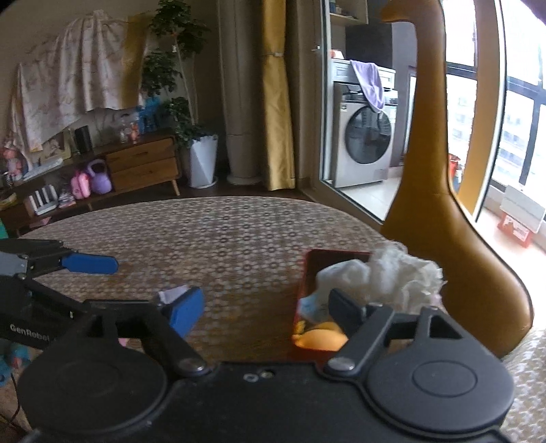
| camera-to-surface at 273,21 distance | 1.14 m |
| camera-nearest of the surface at 243,41 and the surface at 100,373 | the surface at 100,373 |
| depth to the surface at 398,108 | 1.78 m |
| the surface at 179,55 distance to camera | 1.34 m |
